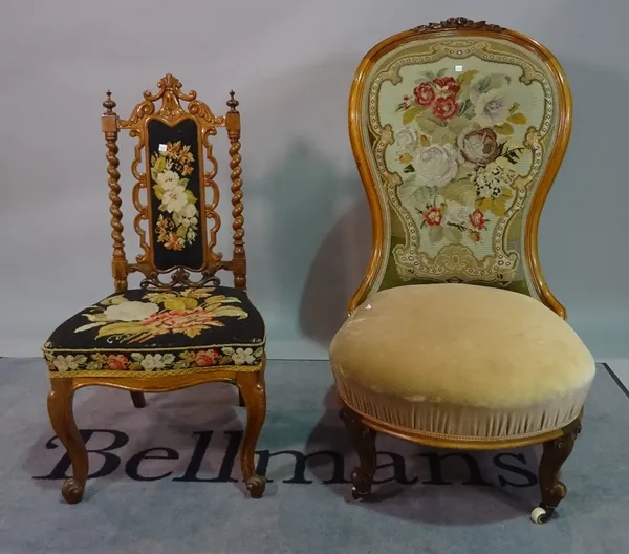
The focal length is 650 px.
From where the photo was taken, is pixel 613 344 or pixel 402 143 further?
pixel 613 344

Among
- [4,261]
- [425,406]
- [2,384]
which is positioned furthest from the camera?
[4,261]

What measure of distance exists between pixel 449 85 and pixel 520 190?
0.35m

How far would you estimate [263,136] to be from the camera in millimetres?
2406

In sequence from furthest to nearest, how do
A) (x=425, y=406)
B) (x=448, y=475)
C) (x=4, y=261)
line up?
1. (x=4, y=261)
2. (x=448, y=475)
3. (x=425, y=406)

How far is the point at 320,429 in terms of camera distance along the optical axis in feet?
6.34

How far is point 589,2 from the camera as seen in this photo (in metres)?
2.22

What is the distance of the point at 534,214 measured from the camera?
1.80 m

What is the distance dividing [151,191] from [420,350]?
0.95m

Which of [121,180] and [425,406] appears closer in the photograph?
[425,406]

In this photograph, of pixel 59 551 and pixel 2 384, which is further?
pixel 2 384

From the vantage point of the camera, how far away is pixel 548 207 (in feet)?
7.96

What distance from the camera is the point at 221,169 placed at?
244 centimetres

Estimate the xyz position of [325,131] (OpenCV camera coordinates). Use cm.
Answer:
(4, -53, 238)

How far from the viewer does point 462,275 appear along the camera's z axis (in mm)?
1835

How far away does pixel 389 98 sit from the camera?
1.80 m

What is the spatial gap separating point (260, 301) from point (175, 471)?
976 mm

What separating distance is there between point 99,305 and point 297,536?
774mm

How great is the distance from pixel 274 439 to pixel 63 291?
50.2 inches

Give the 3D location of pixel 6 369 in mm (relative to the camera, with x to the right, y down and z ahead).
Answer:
(-1115, 336, 2346)

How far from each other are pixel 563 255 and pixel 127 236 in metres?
1.70

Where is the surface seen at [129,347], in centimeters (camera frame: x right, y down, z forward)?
(-42, 16, 148)

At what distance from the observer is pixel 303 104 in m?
2.36
